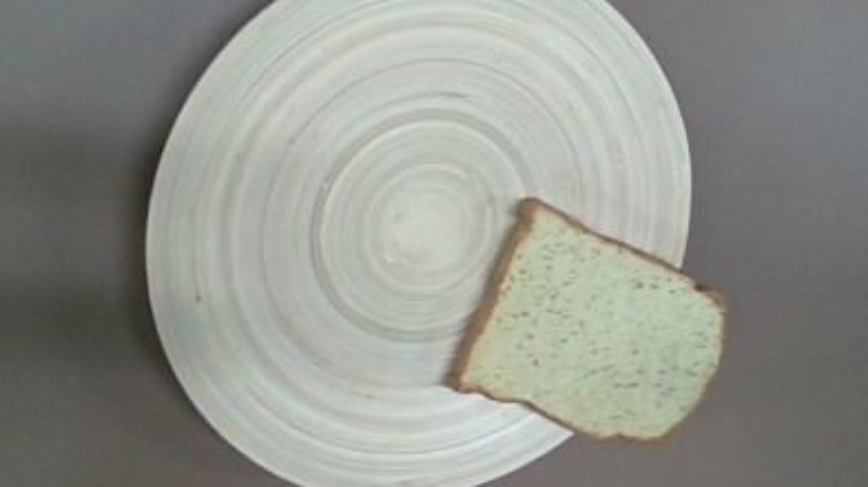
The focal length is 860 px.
With the camera at the origin and axes x right, y down, z forward, what are the coordinates of the bread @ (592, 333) in cm? (9.2, 5.7, 48.6)
